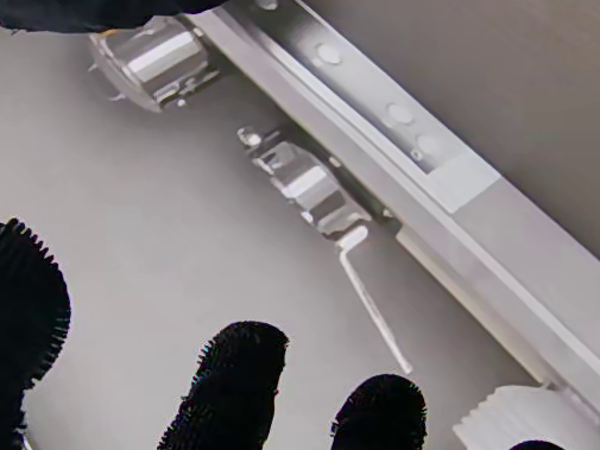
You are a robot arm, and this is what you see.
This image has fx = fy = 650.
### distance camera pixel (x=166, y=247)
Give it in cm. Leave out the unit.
56.3

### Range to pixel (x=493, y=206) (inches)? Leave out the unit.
21.5

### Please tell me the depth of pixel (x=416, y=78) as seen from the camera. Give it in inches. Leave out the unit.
22.1

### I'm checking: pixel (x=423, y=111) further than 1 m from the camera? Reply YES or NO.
NO

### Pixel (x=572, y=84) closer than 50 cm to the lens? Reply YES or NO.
YES

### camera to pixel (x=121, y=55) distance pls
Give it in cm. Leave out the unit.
66.8

